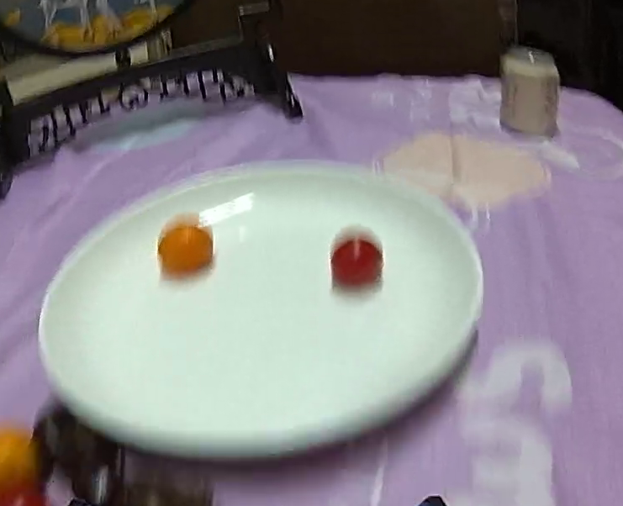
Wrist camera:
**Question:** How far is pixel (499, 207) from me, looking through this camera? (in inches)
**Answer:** Its depth is about 15.3 inches.

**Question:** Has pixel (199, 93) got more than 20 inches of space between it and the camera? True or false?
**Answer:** true

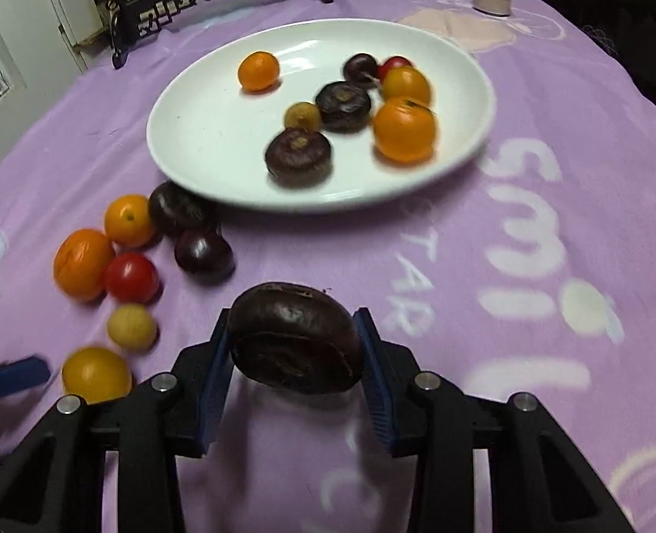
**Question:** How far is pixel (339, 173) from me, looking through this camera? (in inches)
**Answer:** Its depth is about 7.7 inches.

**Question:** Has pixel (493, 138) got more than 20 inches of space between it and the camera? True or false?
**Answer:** false

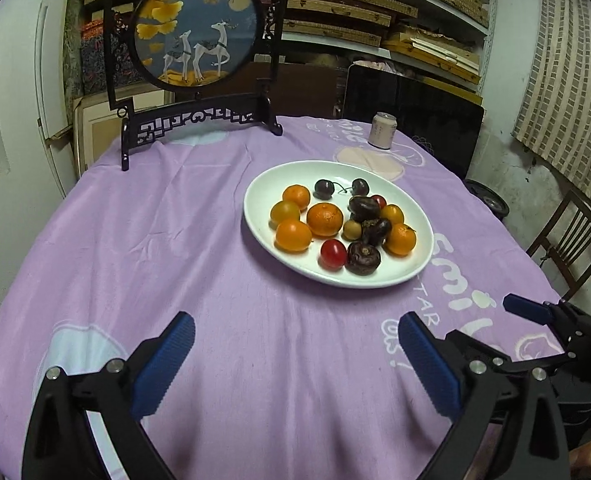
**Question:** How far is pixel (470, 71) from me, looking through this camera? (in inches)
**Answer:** Its depth is about 41.0 inches.

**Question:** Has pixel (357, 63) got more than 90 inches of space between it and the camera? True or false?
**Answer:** false

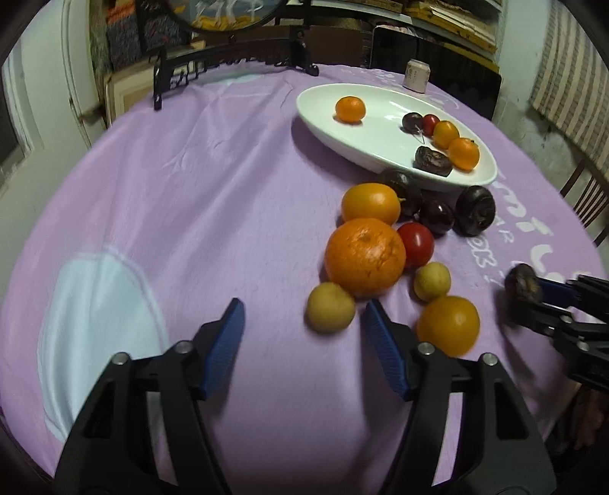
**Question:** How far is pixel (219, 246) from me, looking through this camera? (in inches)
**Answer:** Its depth is about 5.5 inches.

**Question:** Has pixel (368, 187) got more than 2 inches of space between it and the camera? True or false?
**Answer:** true

